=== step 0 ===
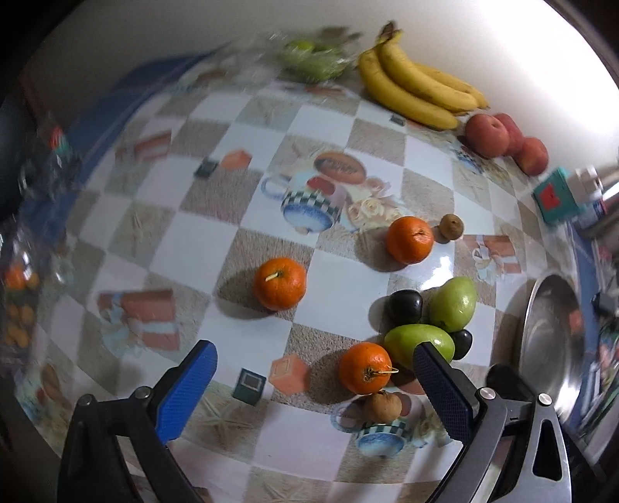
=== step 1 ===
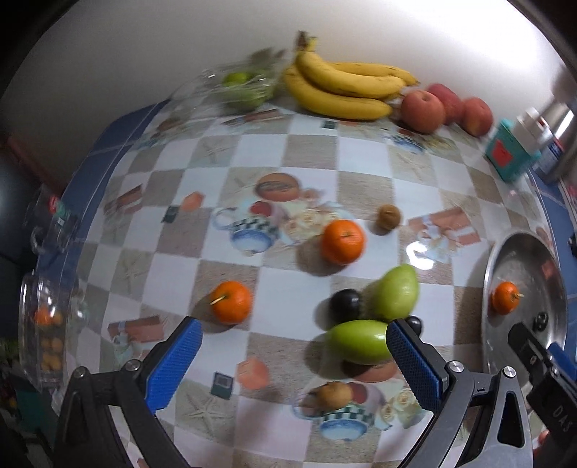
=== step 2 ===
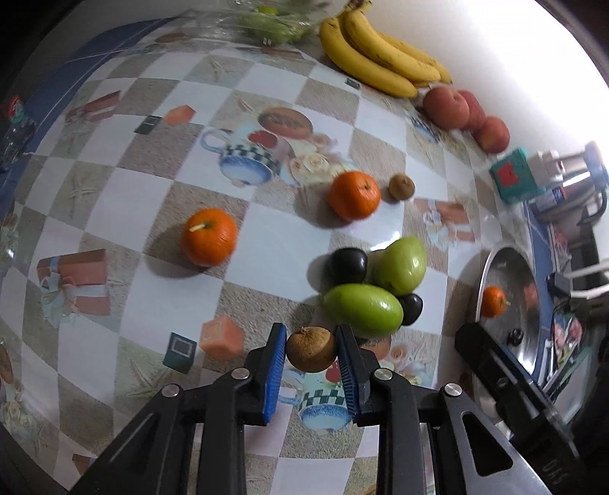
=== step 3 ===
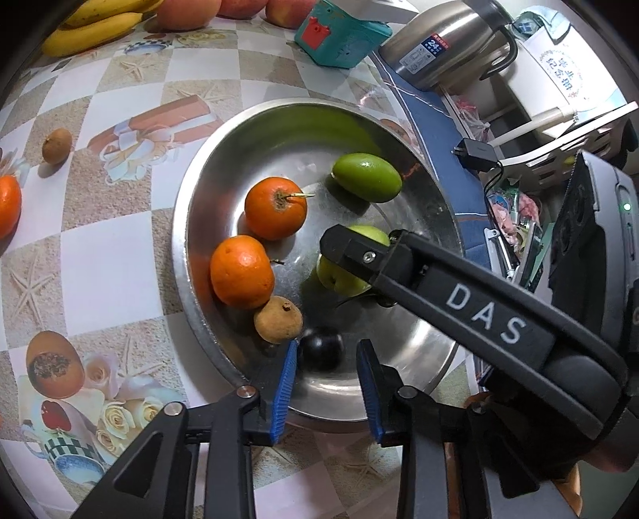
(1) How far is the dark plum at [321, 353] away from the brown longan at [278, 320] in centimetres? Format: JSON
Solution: {"estimate_cm": 2.8}
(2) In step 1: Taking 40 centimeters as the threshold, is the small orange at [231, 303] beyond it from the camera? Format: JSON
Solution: {"estimate": false}
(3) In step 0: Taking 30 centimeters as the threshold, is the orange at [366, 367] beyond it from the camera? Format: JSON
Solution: {"estimate": false}
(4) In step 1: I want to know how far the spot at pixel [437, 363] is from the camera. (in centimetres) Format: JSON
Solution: {"estimate_cm": 6.6}
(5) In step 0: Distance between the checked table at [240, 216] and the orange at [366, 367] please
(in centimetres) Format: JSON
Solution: {"estimate_cm": 15.4}
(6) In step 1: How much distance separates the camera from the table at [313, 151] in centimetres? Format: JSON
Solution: {"estimate_cm": 25.3}
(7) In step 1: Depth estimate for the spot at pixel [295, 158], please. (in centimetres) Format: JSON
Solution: {"estimate_cm": 25.1}
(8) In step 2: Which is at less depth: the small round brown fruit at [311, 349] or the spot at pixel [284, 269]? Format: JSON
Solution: {"estimate": "small round brown fruit at [311, 349]"}
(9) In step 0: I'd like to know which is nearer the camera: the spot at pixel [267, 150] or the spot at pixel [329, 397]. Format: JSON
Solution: {"estimate": "spot at pixel [329, 397]"}
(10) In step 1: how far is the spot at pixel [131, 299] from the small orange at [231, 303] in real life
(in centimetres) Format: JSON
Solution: {"estimate_cm": 14.5}
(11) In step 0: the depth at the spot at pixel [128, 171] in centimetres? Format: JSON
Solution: {"estimate_cm": 19.6}
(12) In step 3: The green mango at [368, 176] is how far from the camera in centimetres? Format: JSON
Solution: {"estimate_cm": 16.2}
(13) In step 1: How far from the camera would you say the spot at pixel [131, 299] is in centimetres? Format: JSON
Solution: {"estimate_cm": 20.5}
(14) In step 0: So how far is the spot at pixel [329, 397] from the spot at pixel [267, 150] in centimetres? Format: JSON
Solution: {"estimate_cm": 23.2}
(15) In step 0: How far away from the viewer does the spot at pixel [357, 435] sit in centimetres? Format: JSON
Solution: {"estimate_cm": 15.0}
